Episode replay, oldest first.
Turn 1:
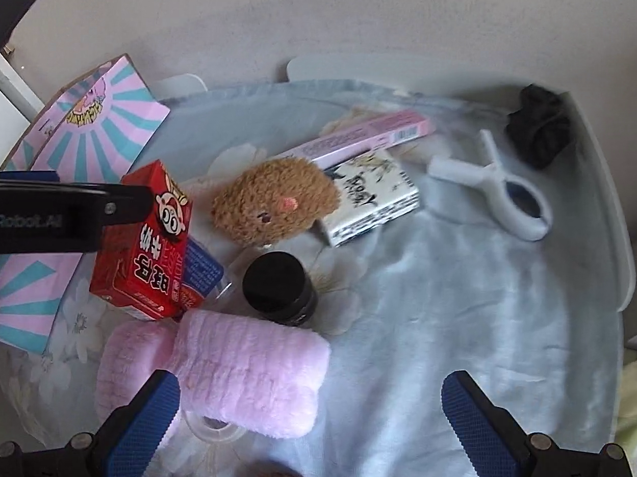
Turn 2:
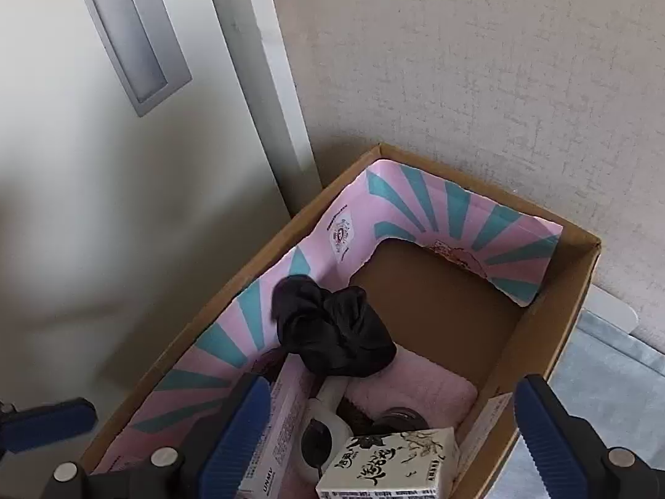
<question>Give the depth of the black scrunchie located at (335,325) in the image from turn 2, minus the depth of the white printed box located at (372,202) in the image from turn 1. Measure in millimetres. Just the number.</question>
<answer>29</answer>
